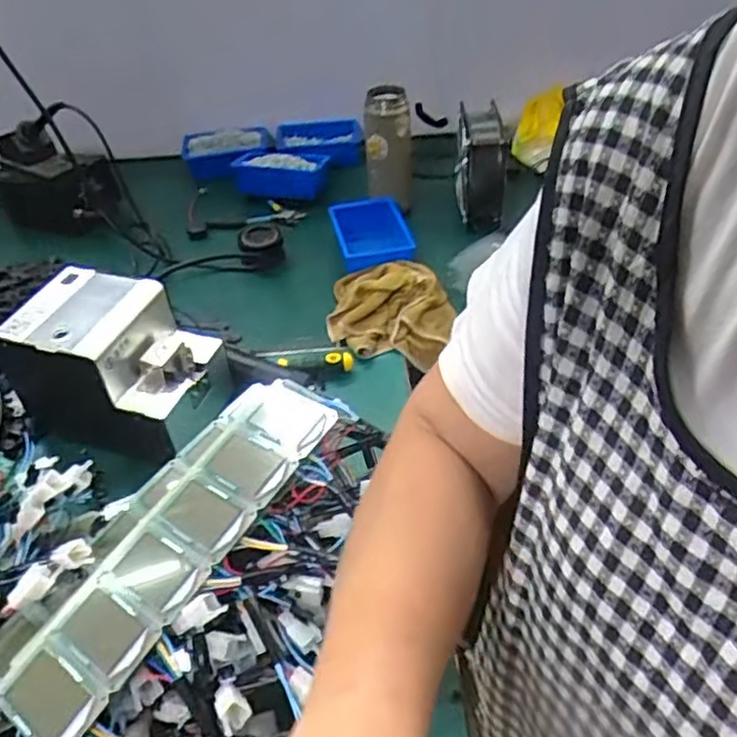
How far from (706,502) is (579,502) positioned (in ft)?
0.197

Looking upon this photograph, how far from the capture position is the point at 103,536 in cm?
52.6

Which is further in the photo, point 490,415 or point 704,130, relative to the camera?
point 490,415

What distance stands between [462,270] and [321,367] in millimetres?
256

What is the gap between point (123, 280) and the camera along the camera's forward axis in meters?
0.719

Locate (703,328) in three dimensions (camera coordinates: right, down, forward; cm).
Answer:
(11.3, -1.4, 23.0)

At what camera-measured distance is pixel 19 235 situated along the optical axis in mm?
1097

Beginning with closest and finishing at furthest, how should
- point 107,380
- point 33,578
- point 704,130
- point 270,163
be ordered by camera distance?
point 704,130
point 33,578
point 107,380
point 270,163

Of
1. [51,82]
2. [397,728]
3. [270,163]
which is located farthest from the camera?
[270,163]

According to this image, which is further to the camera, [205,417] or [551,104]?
[551,104]

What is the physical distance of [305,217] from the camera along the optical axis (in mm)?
1071

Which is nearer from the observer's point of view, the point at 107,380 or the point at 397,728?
the point at 397,728

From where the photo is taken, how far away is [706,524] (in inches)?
8.77

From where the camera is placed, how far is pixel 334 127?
123.4 cm

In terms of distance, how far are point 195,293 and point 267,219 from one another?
0.649 ft

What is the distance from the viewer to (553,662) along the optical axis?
0.309 metres

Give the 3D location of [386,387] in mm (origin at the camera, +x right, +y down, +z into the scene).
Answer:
(21, 22, 789)

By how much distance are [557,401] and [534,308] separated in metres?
0.041

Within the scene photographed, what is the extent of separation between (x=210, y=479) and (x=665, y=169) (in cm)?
38.8

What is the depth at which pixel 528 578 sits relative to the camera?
1.063 feet

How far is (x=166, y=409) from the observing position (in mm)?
686

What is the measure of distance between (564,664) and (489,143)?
0.790m

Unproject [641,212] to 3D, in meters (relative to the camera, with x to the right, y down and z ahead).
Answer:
(0.100, -0.057, 0.250)
